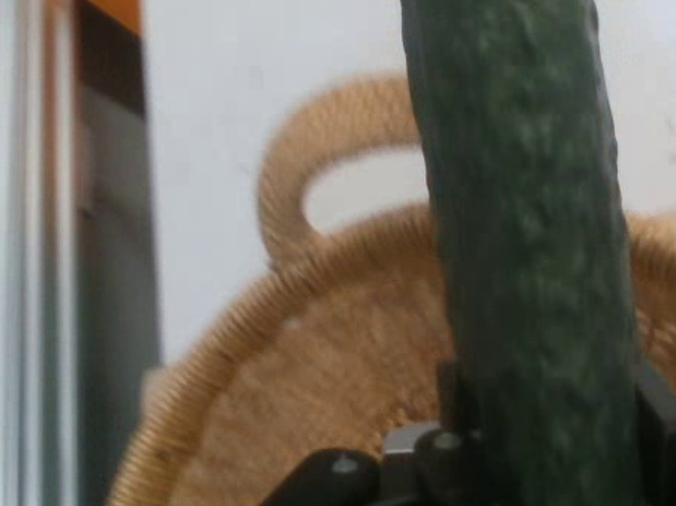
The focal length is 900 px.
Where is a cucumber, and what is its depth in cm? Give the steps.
Location: (508, 96)
Endpoints: (438, 234), (621, 206)
Apparent size = √((621 - 438)² + (234 - 206)²) = 185 px
True size ≈ 3.0 cm
Distance from the camera = focal length · true size / apparent size = 900 · 3.0 / 185 = 14.6 cm
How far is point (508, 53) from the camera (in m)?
0.138
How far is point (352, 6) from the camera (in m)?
0.460
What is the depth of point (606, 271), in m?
0.144
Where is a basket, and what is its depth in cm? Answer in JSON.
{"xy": [318, 361], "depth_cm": 34.3}
